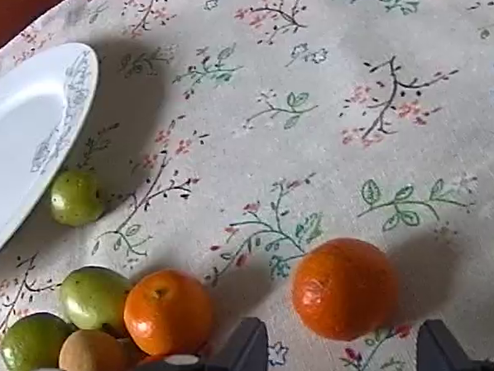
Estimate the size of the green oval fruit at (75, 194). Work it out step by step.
Real size ~ 2.8 cm
Opposite edges: (71, 168), (80, 225)
Size in pixels = sqrt((80 - 71)**2 + (225 - 168)**2) = 58 px
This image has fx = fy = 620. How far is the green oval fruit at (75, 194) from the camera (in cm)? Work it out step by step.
Depth = focal length * real size / size in pixels = 620 * 2.8 / 58 = 29.9 cm
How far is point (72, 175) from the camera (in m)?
0.282
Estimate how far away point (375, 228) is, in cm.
22.8
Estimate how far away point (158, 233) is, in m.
0.270
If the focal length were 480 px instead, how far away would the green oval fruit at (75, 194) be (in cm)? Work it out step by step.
Depth = focal length * real size / size in pixels = 480 * 2.8 / 58 = 23.2 cm
